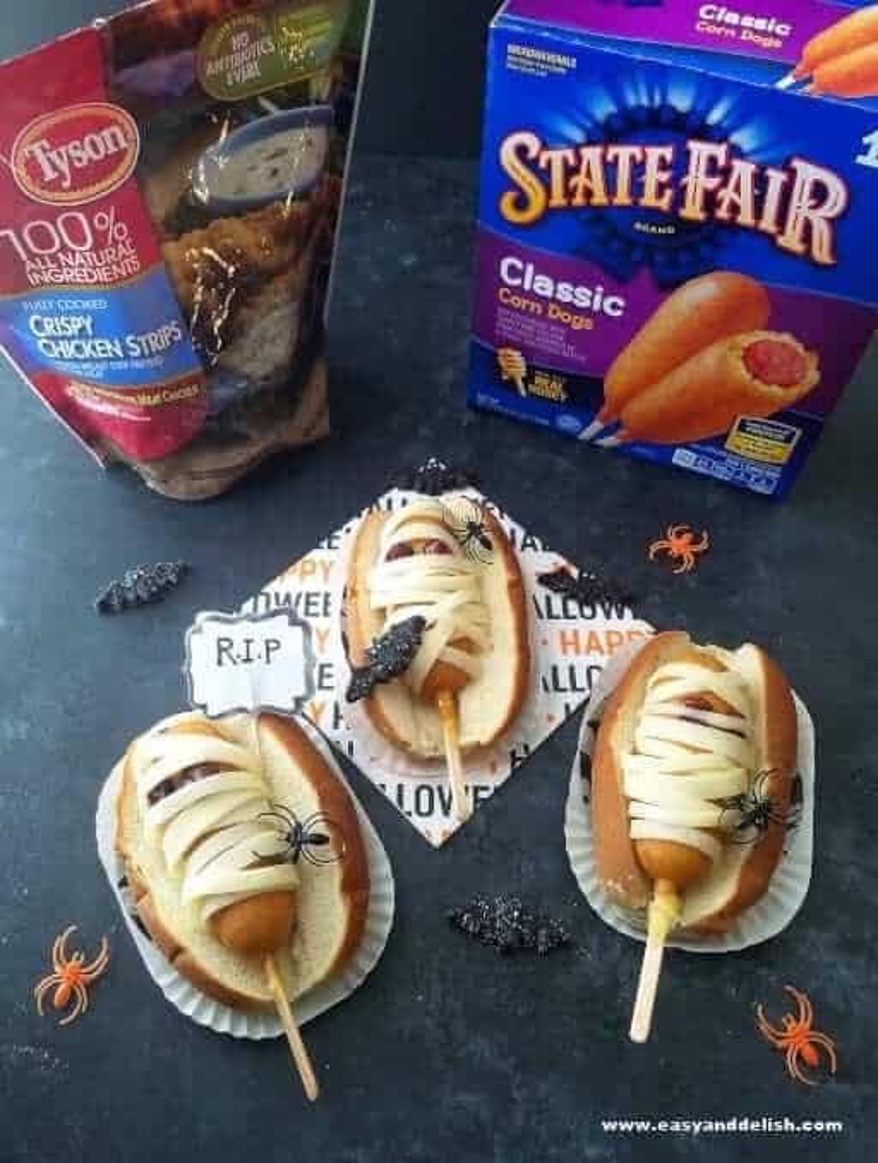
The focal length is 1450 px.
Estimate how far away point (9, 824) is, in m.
0.657
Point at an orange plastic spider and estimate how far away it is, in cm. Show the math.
Pixel: (71, 978)
Endpoints: (59, 1023), (105, 937)
Span in pixels = √((105 - 59)² + (1023 - 937)²) = 98 px
True span ≈ 4.2 cm
Depth = focal length × true span / span in pixels = 1450 × 4.2 / 98 = 62.1 cm
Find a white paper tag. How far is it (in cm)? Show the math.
Pixel: (249, 664)
Endpoints: (186, 664), (312, 662)
Span in pixels = √((312 - 186)² + (664 - 662)²) = 126 px
True span ≈ 6.1 cm
Depth = focal length × true span / span in pixels = 1450 × 6.1 / 126 = 70.2 cm
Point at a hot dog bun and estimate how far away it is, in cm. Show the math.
Pixel: (770, 759)
Endpoints: (681, 934), (712, 649)
Span in pixels = √((712 - 681)² + (934 - 649)²) = 287 px
True span ≈ 12.4 cm
Depth = focal length × true span / span in pixels = 1450 × 12.4 / 287 = 62.6 cm
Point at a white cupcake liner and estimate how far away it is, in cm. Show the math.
Pixel: (306, 1000)
Endpoints: (120, 908), (384, 946)
Span in pixels = √((384 - 120)² + (946 - 908)²) = 267 px
True span ≈ 11.3 cm
Depth = focal length × true span / span in pixels = 1450 × 11.3 / 267 = 61.4 cm
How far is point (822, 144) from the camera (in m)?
0.609
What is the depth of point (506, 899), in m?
0.640
